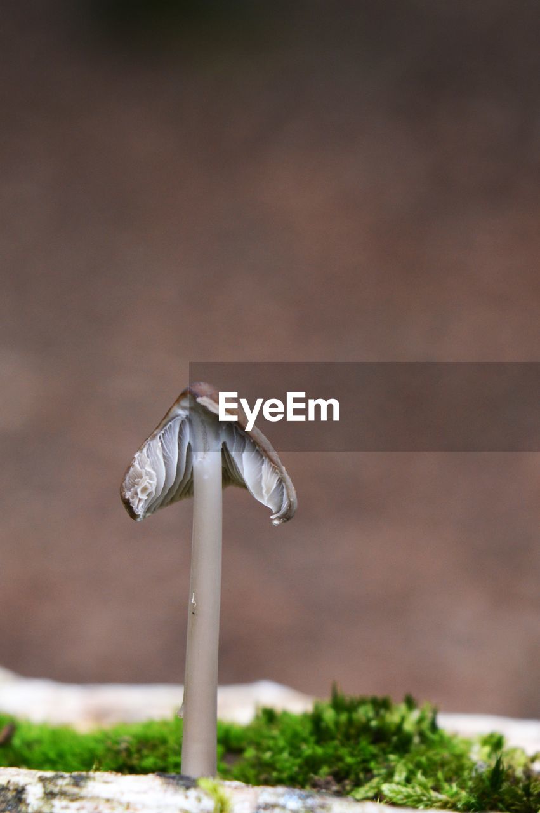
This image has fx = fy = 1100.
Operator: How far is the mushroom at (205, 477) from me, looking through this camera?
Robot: 15.4cm.
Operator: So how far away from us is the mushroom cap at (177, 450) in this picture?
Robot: Depth: 15.9cm.
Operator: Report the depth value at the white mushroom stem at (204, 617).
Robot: 15.2cm.
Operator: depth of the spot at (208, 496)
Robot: Somewhere near 15.4cm.
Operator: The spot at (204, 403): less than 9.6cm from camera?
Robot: Nope.
